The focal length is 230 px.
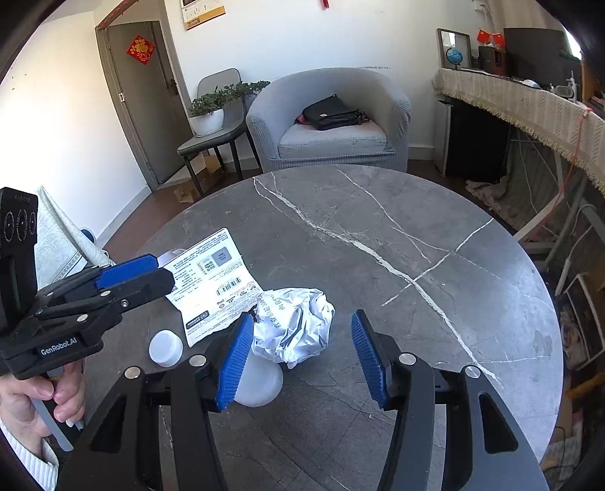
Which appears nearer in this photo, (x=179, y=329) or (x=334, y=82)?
(x=179, y=329)

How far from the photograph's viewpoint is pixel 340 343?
0.476 feet

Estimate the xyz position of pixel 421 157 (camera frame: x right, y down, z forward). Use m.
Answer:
(0.847, -0.693, 1.390)

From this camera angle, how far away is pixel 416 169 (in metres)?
1.311

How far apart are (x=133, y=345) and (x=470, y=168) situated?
1.652 meters

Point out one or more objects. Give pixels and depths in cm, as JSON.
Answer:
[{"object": "crumpled paper ball", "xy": [295, 325], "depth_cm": 12.8}, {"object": "round grey marble table", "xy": [397, 227], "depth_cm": 21.4}, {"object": "flat printed card package", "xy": [212, 287], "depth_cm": 19.4}]

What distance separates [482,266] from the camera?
160 millimetres

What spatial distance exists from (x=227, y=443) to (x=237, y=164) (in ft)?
4.323

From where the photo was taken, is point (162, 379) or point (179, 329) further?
point (179, 329)

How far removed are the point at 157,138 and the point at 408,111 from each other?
236.2cm

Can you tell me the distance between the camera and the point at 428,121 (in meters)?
1.203

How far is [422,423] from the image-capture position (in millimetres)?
44

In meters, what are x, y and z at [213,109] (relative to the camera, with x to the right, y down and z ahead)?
(-0.496, -0.811, 1.045)

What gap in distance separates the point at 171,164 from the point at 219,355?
2723 millimetres

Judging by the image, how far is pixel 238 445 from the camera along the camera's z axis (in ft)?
0.339

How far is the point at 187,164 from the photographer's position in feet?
4.122

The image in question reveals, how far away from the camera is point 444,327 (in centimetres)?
13.4

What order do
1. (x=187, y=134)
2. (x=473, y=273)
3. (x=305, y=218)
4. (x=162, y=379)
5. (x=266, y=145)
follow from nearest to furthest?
(x=162, y=379) → (x=473, y=273) → (x=305, y=218) → (x=266, y=145) → (x=187, y=134)
